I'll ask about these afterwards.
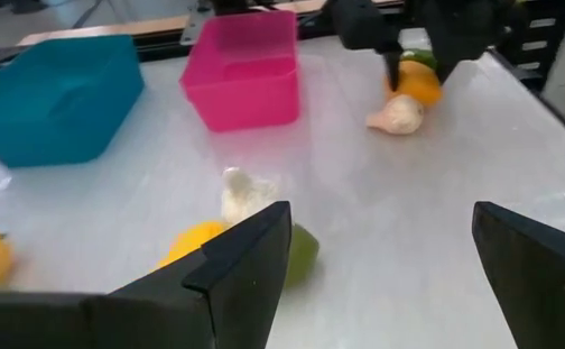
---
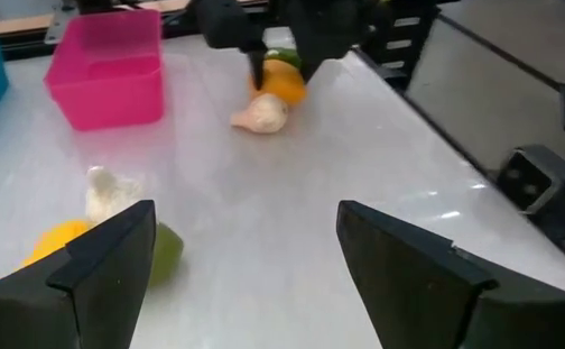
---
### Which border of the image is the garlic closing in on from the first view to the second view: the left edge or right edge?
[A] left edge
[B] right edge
A

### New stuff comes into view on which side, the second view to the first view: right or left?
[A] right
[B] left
B

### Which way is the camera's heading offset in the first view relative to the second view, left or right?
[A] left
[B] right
A

